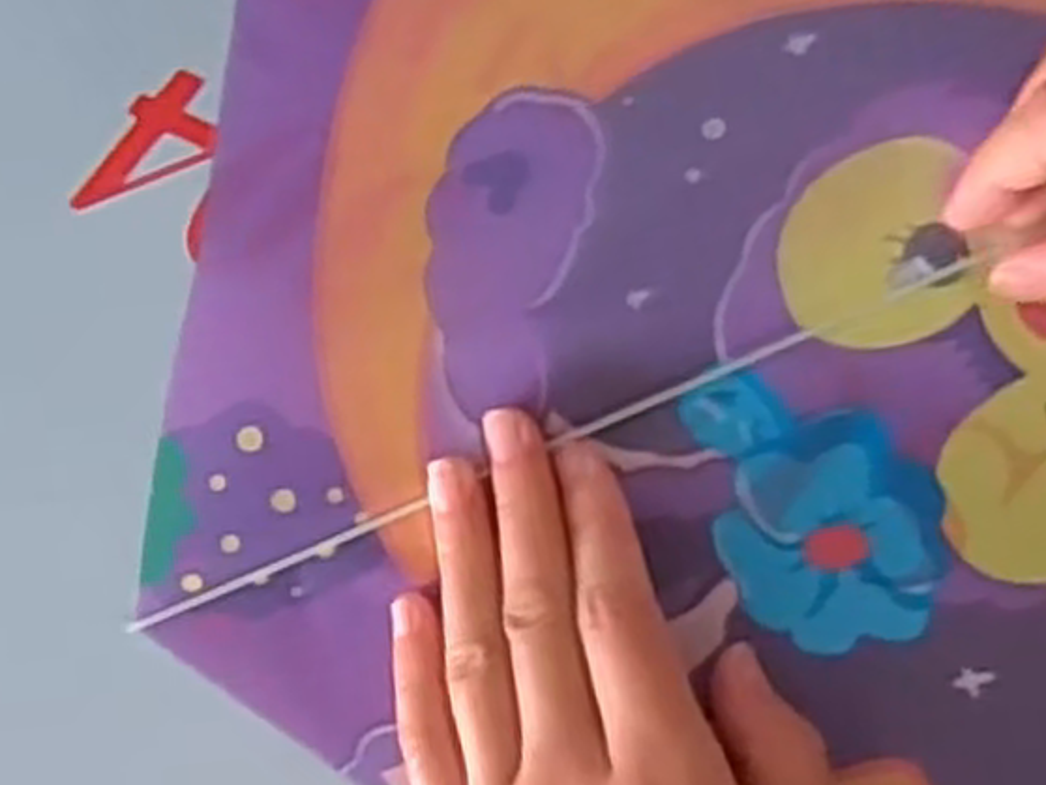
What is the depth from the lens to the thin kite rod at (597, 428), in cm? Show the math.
Opposite edges: (137, 629), (979, 259)
True size parallel to the image plane: about 22.6 cm
Apparent size = sqrt((979 - 137)^2 + (629 - 259)^2) = 920 px
Focal length: about 1460 px
Distance from the camera = focal length * true size / apparent size = 1460 * 22.6 / 920 = 35.9 cm
